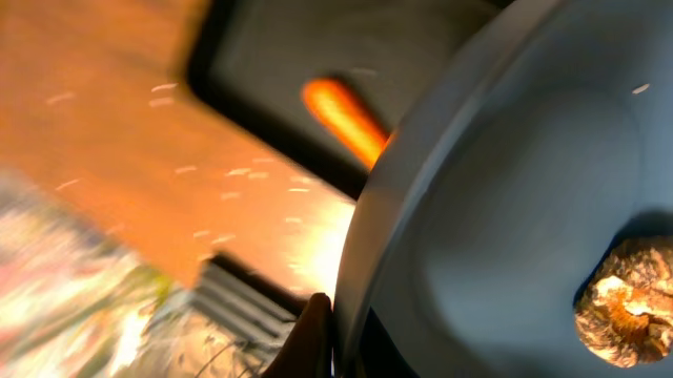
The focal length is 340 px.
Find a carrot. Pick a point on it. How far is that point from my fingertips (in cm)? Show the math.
Where the fingertips would meet: pixel (335, 310), depth ~ 9.5 cm
Carrot: pixel (334, 106), depth ~ 28.8 cm
Forward = object depth - fingertip depth = 28.8 - 9.5 = 19.3 cm
Right of the fingertips ~ -0.3 cm
Down from the fingertips ~ -10.3 cm
Straight-line distance = sqrt(forward**2 + right**2 + down**2) = sqrt(19.3**2 + (-0.3)**2 + (-10.3)**2) = 21.9 cm
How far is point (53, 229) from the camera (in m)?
0.61
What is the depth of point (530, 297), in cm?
12.9
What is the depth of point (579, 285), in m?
0.13
